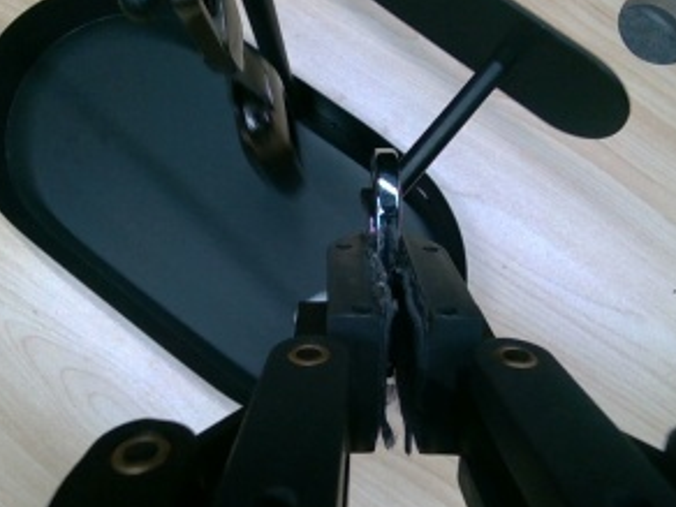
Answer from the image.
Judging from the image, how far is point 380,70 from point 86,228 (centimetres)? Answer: 19.6 centimetres
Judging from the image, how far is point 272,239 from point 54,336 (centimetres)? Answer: 13.7 centimetres
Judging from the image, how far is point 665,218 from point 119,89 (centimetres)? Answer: 32.8 centimetres
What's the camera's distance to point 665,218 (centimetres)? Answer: 28.3 centimetres
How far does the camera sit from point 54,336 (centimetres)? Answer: 28.8 centimetres
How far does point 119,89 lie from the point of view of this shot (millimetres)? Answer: 303 millimetres
